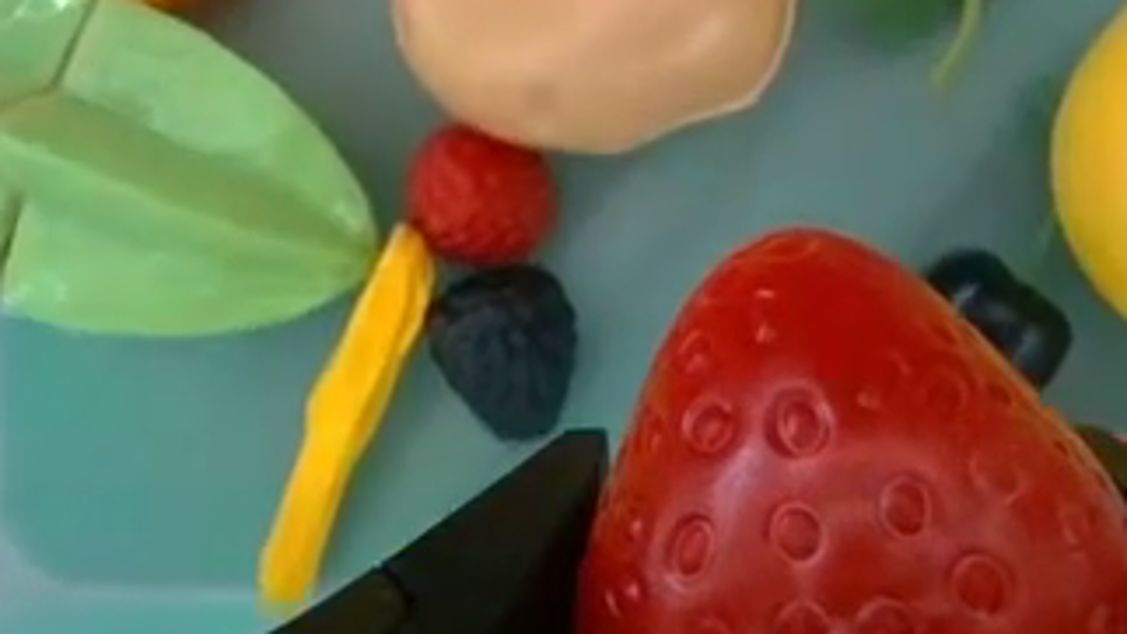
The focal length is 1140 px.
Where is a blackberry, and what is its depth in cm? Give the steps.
Location: (502, 345)
Edge pixels: (502, 267), (502, 439)
Size in pixels = 439 - 267 = 172 px
Physical size ≈ 2.7 cm
Distance from the camera = focal length · physical size / size in pixels = 1140 · 2.7 / 172 = 17.9 cm
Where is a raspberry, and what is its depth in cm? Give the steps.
Location: (481, 194)
Edge pixels: (406, 176), (551, 227)
Size in pixels = √((551 - 406)² + (227 - 176)²) = 154 px
Physical size ≈ 2.3 cm
Distance from the camera = focal length · physical size / size in pixels = 1140 · 2.3 / 154 = 17.0 cm
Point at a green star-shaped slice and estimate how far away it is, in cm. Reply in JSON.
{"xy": [75, 159], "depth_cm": 14.8}
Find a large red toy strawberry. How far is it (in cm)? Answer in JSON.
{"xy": [862, 569], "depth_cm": 7.0}
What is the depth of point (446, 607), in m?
0.070
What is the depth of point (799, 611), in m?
0.070
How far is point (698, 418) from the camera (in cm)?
7.8
